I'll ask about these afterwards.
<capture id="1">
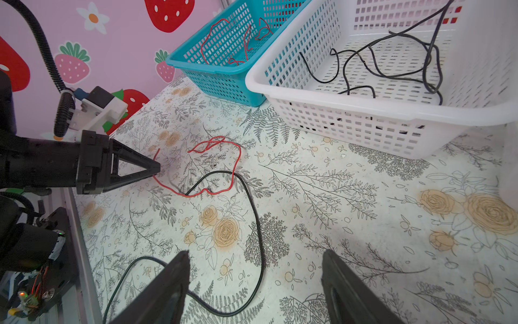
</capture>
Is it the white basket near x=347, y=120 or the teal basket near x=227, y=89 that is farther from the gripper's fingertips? teal basket
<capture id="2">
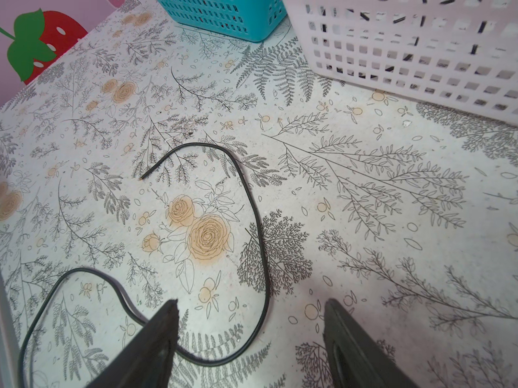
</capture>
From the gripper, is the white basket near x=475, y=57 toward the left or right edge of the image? right
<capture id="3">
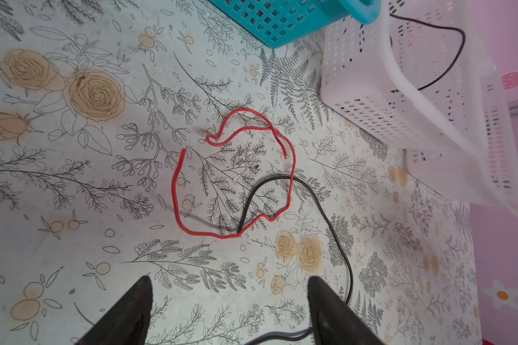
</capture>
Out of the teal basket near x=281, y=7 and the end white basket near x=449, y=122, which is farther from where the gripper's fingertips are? end white basket
